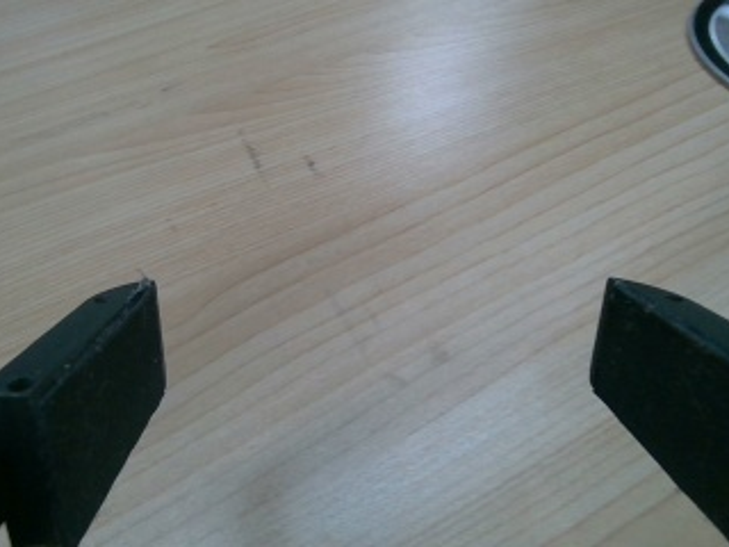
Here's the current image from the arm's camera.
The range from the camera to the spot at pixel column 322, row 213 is 0.196 metres.
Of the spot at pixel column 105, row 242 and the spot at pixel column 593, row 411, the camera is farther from the spot at pixel column 105, row 242.
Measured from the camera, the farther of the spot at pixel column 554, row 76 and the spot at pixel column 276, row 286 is the spot at pixel column 554, row 76.
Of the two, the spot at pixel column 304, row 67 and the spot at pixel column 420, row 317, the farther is the spot at pixel column 304, row 67.
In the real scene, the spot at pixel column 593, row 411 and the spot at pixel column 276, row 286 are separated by 0.107 metres, point to point.
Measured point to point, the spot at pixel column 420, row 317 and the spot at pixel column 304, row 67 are 0.159 metres apart.
